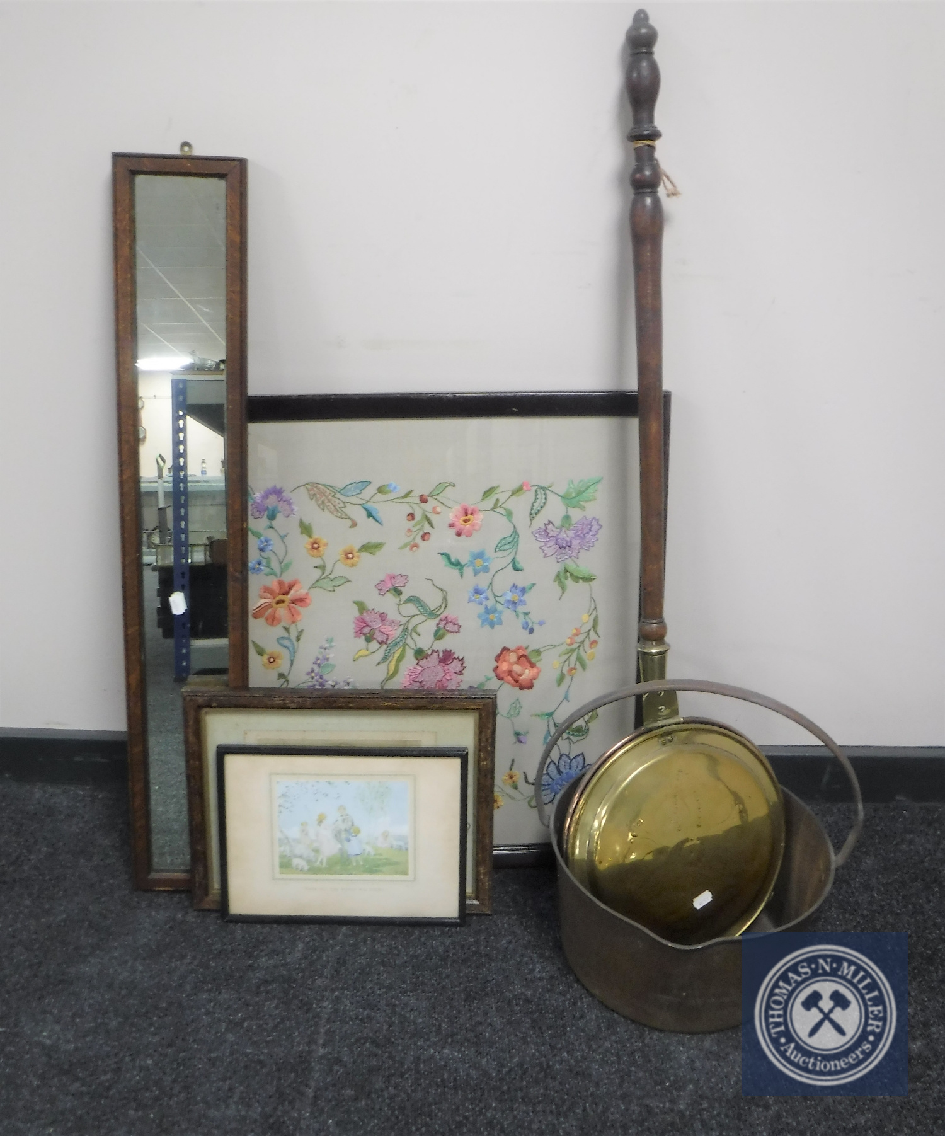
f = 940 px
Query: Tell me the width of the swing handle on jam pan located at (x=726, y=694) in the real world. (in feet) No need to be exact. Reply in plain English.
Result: Looks like 1 foot.
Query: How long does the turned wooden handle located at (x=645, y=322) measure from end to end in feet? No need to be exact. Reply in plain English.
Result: It's 3 feet long.
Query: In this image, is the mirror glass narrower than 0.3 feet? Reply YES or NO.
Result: NO
